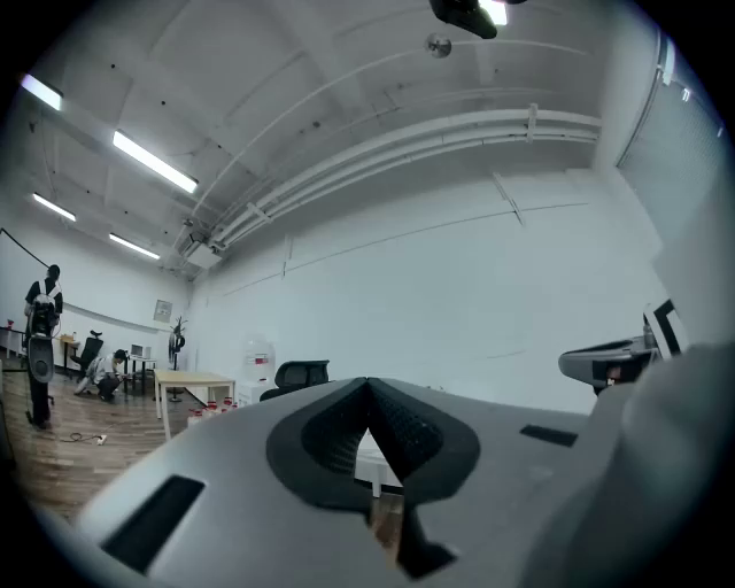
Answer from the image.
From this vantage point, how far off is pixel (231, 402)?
~1.74 metres
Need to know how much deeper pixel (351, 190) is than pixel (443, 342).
~0.89 metres
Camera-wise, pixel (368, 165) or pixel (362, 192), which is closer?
Pixel (368, 165)
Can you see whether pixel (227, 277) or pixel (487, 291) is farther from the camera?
Pixel (227, 277)
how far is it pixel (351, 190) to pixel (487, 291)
~1.92 metres
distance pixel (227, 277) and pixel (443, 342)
~3.76 metres
